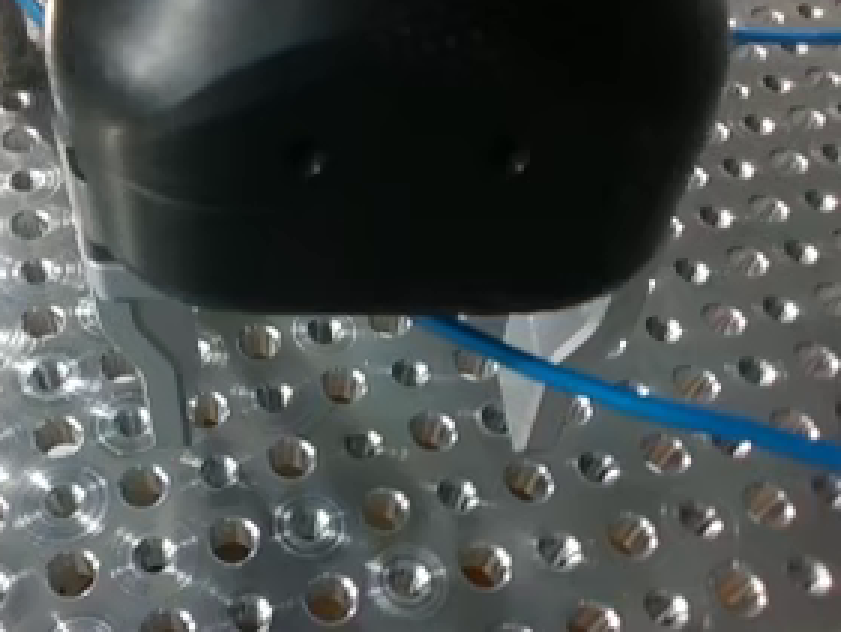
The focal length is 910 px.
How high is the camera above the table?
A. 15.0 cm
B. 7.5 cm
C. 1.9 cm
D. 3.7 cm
A. 15.0 cm
